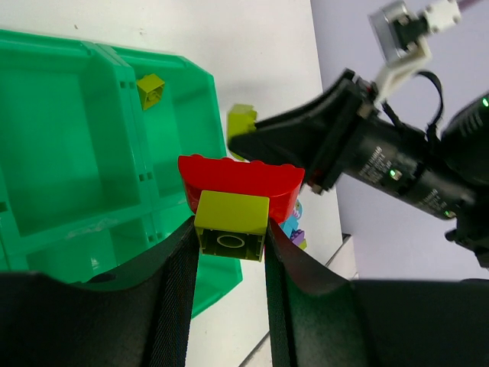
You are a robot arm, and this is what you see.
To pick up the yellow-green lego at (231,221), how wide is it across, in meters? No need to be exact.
0.03 meters
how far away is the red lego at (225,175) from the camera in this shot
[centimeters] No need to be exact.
14 centimeters
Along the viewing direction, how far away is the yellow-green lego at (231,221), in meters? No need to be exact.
0.13 meters
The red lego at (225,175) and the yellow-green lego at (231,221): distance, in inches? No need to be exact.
1 inch
